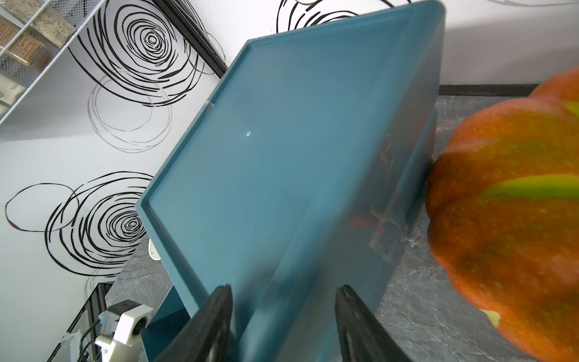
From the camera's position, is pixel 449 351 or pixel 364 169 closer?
pixel 364 169

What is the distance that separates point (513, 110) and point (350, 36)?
5.46 inches

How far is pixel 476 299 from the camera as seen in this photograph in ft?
0.503

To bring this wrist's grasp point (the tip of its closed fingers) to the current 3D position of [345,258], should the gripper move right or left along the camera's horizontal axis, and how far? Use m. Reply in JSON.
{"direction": "right", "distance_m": 0.034}

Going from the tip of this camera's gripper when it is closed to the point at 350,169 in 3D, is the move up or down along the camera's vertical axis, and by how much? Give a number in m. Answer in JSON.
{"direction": "up", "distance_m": 0.055}

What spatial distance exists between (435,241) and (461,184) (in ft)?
0.168

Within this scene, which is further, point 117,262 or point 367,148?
point 117,262

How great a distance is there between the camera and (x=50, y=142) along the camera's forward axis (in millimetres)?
474

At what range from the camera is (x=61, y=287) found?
0.556 metres

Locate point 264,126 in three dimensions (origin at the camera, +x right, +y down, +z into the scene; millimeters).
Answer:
(-14, -38, 155)

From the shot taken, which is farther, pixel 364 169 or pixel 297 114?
pixel 297 114

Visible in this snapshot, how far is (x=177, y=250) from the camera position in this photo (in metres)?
0.143

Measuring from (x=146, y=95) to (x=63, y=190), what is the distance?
309 mm

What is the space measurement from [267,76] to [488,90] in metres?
0.342

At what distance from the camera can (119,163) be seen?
577mm

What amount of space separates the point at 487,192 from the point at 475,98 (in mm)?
232

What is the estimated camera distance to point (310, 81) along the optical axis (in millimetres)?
150

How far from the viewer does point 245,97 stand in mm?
186

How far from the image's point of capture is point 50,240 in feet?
1.696

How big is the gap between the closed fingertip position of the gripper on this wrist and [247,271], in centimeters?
2.4

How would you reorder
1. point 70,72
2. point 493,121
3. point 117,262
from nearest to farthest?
1. point 493,121
2. point 70,72
3. point 117,262

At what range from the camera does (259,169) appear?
0.452ft

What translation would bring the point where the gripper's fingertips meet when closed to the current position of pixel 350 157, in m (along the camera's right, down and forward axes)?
(0.033, -0.061, 0.005)

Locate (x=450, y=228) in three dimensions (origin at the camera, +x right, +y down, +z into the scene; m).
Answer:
(0.133, 0.036, 0.160)

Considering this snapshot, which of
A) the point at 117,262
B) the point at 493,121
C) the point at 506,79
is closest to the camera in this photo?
the point at 493,121

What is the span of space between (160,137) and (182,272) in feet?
2.042

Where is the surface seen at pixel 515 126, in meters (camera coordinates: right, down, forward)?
(0.172, -0.037, 0.150)
